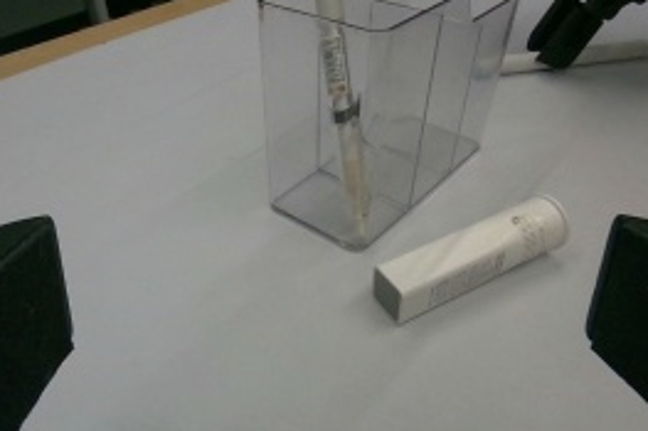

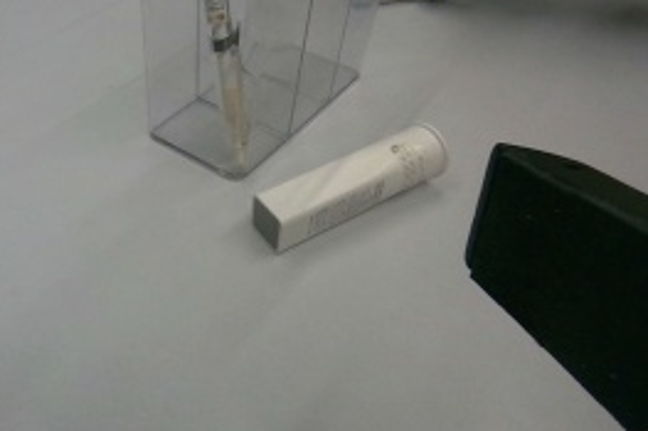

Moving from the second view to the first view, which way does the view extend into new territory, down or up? up
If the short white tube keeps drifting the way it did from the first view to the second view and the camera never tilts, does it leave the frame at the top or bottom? top
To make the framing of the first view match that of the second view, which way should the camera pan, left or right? right
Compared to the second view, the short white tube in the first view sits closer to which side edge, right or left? right
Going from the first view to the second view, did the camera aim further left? no
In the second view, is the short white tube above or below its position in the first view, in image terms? above
